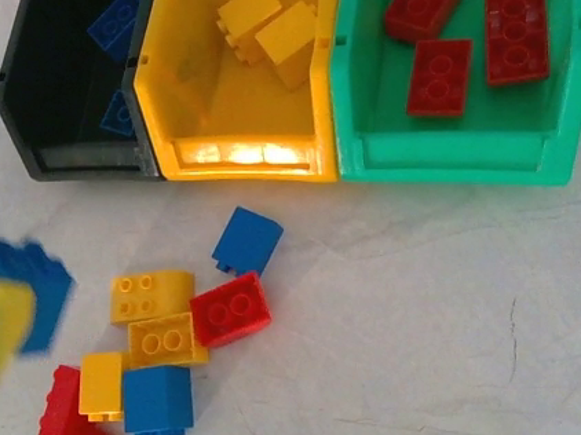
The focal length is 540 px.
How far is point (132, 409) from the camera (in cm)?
33.2
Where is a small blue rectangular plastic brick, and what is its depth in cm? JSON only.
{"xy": [251, 236], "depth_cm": 34.8}
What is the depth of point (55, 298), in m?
0.220
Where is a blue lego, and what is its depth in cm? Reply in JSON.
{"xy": [26, 263], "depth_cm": 21.4}
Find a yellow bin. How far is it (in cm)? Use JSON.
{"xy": [226, 117], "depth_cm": 38.9}
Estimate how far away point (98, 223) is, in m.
0.417
